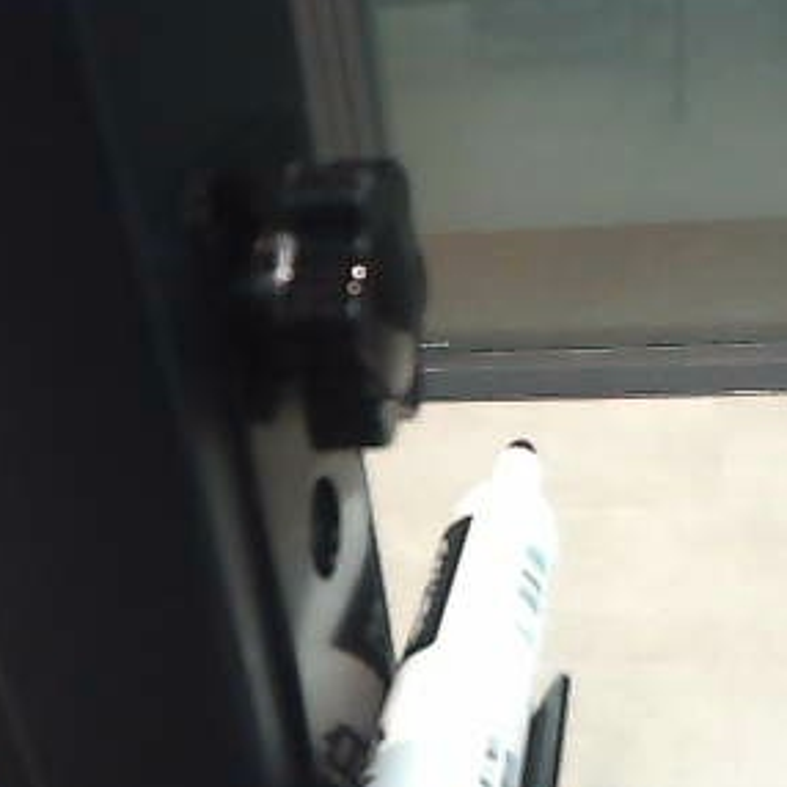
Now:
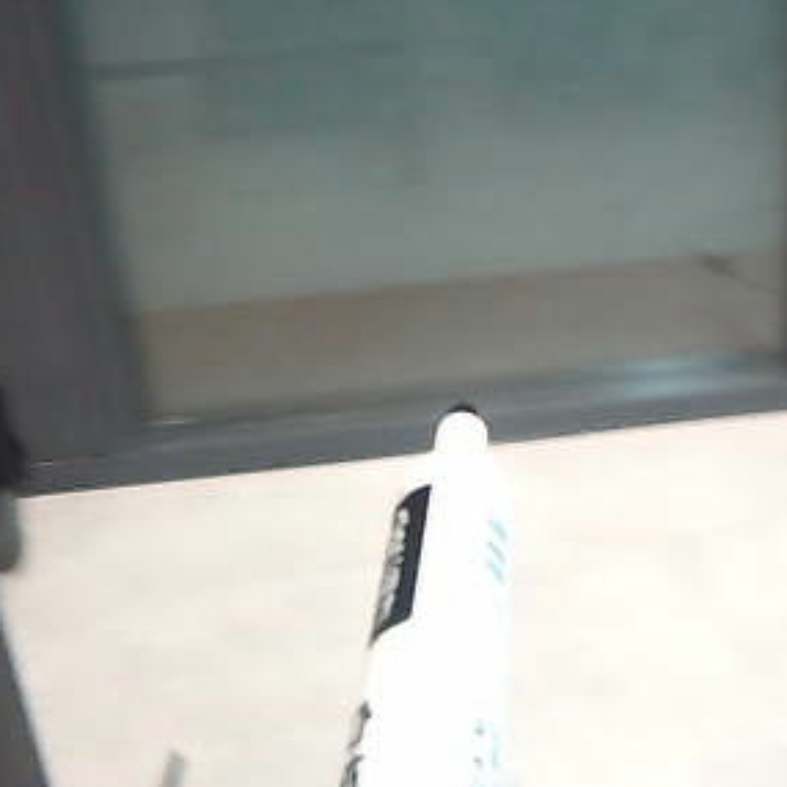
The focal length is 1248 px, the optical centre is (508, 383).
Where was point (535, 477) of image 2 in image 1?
out of view
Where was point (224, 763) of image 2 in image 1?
hidden
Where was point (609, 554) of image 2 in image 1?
out of view
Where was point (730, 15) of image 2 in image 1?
out of view
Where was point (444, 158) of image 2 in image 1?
[720, 99]
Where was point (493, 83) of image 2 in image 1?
[779, 21]
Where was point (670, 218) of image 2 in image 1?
out of view
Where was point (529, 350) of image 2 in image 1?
out of view
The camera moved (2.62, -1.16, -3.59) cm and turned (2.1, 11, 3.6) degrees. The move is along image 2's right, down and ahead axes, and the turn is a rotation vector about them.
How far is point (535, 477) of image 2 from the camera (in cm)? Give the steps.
In image 1: out of view, so can't triangulate
Depth: about 186.4 cm
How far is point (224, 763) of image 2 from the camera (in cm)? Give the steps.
In image 1: hidden, so can't triangulate
Depth: about 133.1 cm
